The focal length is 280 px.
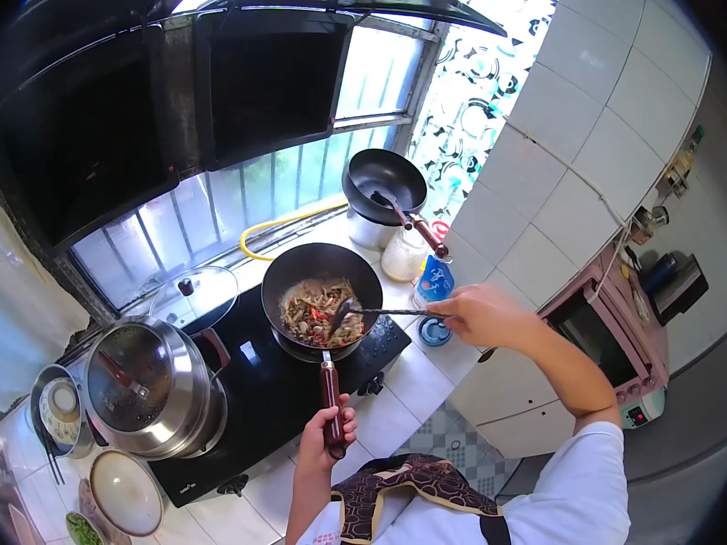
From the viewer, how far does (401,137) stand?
0.918m

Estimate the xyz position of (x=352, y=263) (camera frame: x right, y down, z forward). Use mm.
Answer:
(-26, -20, 653)

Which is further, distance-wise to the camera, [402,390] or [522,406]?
[522,406]

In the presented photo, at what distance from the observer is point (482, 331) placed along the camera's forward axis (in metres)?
0.302

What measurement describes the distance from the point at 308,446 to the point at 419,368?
1.357 ft

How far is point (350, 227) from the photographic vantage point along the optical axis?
0.943 m

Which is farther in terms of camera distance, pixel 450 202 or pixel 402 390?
pixel 450 202

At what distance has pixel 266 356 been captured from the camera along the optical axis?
3.662 feet

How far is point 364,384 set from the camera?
60.0cm

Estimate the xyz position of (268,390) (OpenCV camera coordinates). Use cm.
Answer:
(-42.0, 52.7, 111.8)

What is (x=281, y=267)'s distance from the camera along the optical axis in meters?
0.598

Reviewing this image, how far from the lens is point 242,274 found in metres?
0.747

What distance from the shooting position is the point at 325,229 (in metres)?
0.915

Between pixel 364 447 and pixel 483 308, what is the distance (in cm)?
45.5

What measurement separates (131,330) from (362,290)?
504 mm

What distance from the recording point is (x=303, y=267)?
0.645m

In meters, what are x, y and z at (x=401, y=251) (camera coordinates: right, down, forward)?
(0.105, -0.059, 0.774)

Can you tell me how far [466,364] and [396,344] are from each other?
0.244m

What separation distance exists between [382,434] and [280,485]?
0.873 ft

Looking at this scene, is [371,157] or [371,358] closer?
[371,358]

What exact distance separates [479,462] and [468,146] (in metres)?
1.442
